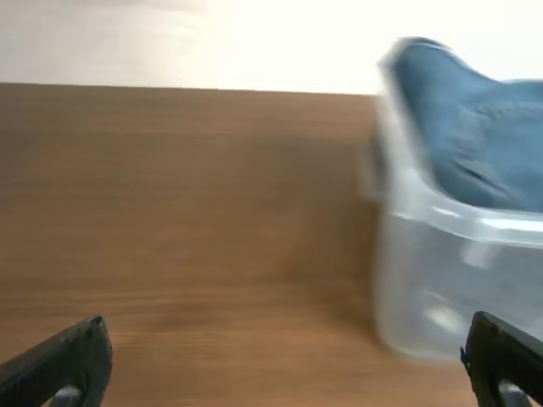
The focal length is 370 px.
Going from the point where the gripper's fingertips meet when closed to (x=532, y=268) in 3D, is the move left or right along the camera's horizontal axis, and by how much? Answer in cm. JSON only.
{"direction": "right", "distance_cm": 11.4}

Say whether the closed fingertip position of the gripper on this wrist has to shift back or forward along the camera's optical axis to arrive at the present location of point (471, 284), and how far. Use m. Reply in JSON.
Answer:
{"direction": "forward", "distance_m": 0.081}

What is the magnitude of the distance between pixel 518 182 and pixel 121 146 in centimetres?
39.6

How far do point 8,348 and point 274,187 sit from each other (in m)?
0.25

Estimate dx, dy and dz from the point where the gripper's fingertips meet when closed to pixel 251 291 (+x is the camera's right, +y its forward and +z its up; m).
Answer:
(-0.019, 0.181, -0.032)

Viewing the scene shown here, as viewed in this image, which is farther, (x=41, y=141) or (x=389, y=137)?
(x=41, y=141)

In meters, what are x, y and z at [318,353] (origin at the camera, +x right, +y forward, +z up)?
(0.031, 0.239, -0.098)

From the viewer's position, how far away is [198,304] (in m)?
0.27

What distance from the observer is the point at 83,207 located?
13.71 inches

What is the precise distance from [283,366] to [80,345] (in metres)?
0.17

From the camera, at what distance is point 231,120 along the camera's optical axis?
0.50 metres

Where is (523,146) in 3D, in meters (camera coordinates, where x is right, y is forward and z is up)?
(0.172, 0.239, 0.039)

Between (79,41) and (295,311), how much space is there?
19.73 inches

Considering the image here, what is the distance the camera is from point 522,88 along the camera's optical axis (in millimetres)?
269

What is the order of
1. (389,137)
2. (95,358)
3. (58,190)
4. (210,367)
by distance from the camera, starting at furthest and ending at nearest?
(58,190) → (210,367) → (389,137) → (95,358)

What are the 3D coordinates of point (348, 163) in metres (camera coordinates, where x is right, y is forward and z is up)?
(0.090, 0.421, 0.046)

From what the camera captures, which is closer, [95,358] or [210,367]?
[95,358]

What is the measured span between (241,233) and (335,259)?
0.277 feet

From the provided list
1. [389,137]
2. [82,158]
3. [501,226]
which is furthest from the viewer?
[82,158]

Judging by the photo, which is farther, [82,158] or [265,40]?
[265,40]

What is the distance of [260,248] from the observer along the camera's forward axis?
1.022 ft

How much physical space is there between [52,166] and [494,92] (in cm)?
42.1

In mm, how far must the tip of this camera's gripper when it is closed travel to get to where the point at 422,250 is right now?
102

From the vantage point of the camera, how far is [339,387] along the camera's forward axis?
0.22 meters

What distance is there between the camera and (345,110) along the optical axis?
0.53 meters

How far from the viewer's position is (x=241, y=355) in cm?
23.7

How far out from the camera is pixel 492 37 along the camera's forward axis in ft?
1.75
